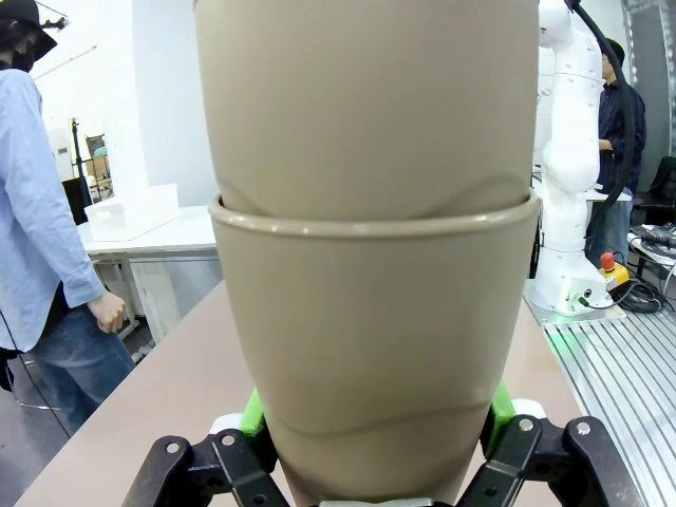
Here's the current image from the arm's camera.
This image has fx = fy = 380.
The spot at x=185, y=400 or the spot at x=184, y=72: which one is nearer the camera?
the spot at x=185, y=400
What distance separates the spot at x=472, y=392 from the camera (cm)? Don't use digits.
nine centimetres
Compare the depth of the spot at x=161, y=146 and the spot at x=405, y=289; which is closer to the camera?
the spot at x=405, y=289
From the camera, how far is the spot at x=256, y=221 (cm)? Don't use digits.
seven centimetres
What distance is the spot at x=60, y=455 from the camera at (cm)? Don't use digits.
thirty-three centimetres
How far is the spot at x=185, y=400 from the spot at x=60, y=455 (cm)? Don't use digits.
nineteen centimetres
